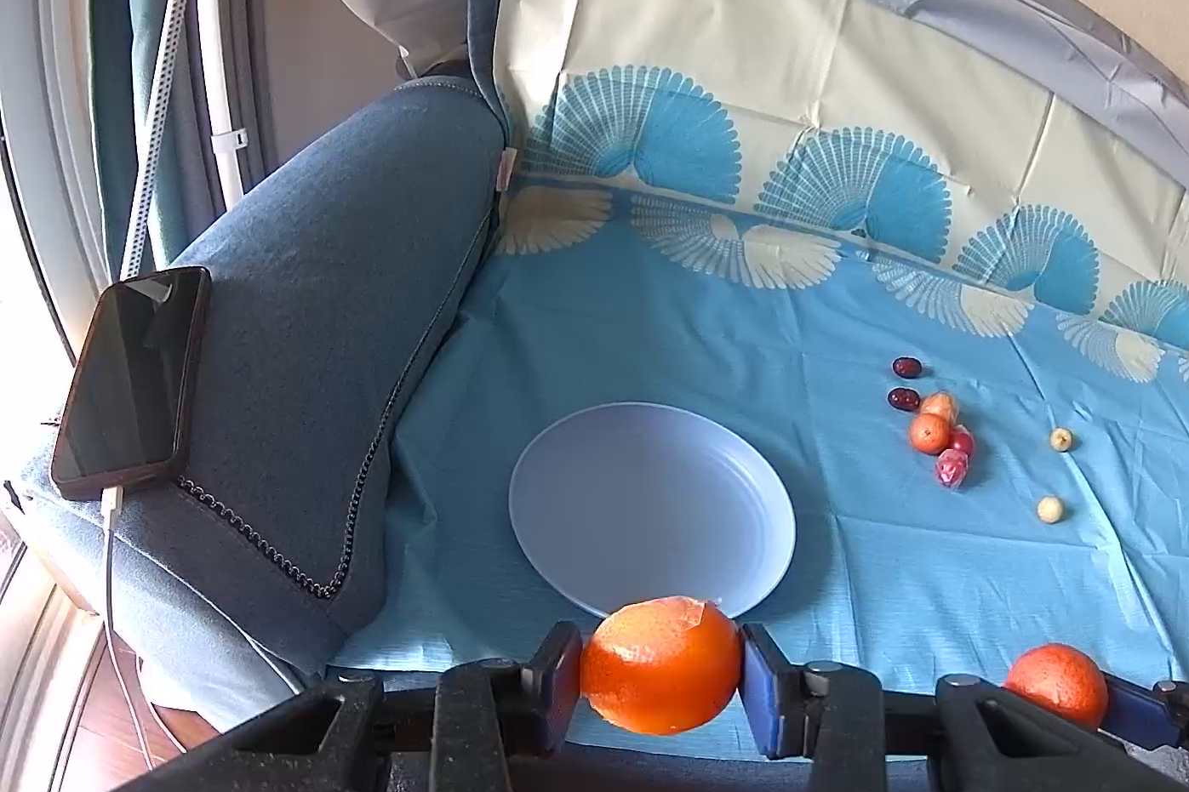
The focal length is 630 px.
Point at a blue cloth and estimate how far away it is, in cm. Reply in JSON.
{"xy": [1156, 601], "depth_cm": 46.8}
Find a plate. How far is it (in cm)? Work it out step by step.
Position in the image: (631, 501)
Edge pixels: (510, 508), (791, 510)
Span in pixels = sqrt((791 - 510)^2 + (510 - 508)^2) = 281 px
Actual span: about 19.5 cm
Distance from the camera = focal length * actual span / span in pixels = 630 * 19.5 / 281 = 43.7 cm
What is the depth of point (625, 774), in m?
0.333
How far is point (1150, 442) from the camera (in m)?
0.644
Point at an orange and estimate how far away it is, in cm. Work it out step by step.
Position in the image: (660, 666)
Edge pixels: (660, 599), (660, 734)
Span in pixels = 734 - 599 = 135 px
Actual span: about 2.9 cm
Distance from the camera = focal length * actual span / span in pixels = 630 * 2.9 / 135 = 13.5 cm
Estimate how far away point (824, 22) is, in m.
0.587
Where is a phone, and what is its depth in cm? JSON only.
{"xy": [125, 420], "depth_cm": 21.6}
